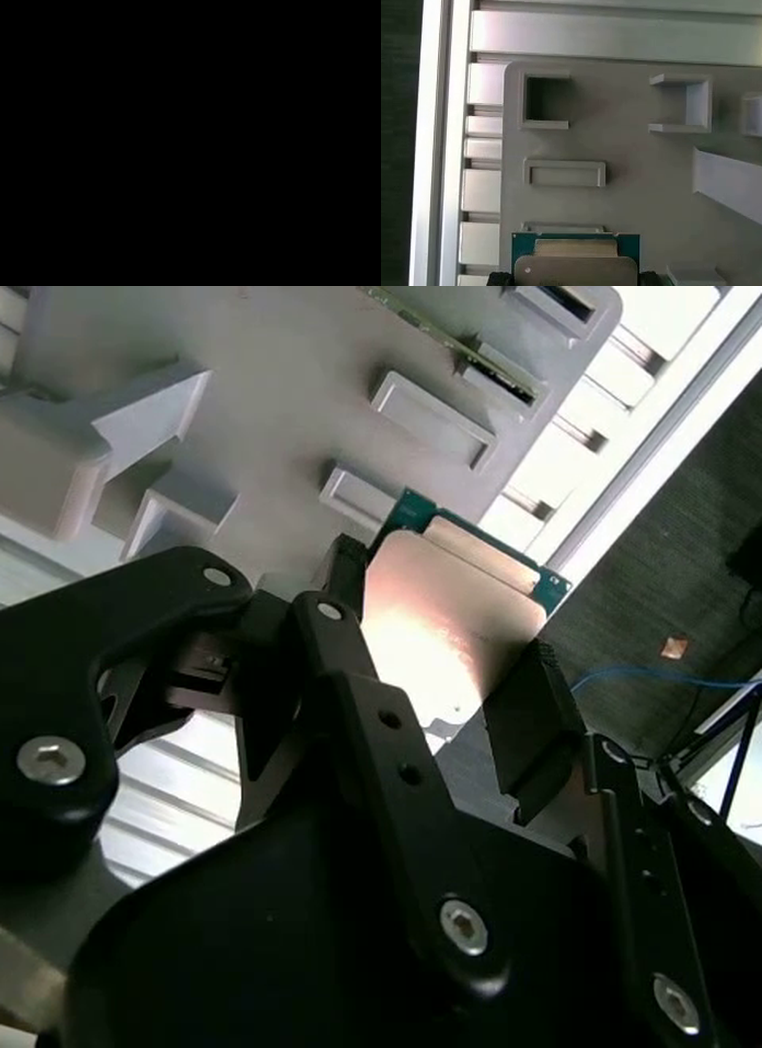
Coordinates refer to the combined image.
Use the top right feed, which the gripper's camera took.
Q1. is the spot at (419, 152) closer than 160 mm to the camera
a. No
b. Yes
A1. a. No

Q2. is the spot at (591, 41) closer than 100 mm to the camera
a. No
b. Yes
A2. a. No

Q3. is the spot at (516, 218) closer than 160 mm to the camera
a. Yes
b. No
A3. b. No

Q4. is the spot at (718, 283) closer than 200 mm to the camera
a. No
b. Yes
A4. a. No

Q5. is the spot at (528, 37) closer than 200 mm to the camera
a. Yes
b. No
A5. b. No

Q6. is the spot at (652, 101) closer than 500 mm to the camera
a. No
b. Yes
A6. b. Yes

